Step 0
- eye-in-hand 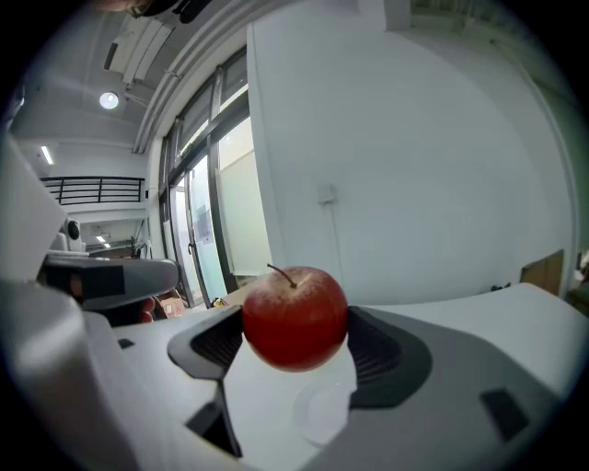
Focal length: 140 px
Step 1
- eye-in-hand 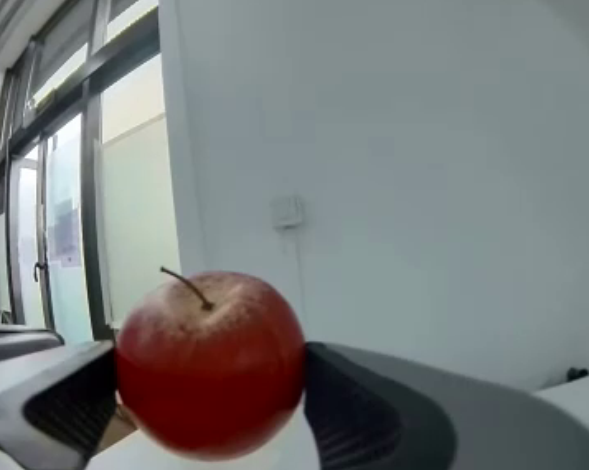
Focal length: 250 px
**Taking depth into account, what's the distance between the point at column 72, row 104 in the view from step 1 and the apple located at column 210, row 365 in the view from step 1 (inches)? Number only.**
91.7

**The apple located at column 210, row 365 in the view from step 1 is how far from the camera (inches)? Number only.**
2.3

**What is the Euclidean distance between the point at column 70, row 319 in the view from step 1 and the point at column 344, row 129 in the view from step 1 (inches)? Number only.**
82.3

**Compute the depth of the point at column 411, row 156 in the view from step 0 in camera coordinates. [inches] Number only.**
17.0

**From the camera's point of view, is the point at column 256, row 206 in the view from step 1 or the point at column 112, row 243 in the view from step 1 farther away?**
point at column 112, row 243 in the view from step 1

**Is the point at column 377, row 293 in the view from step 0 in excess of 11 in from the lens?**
Yes.

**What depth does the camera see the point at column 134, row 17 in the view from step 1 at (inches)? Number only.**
47.2

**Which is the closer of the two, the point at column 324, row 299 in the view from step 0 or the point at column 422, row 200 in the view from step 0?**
point at column 324, row 299 in the view from step 0

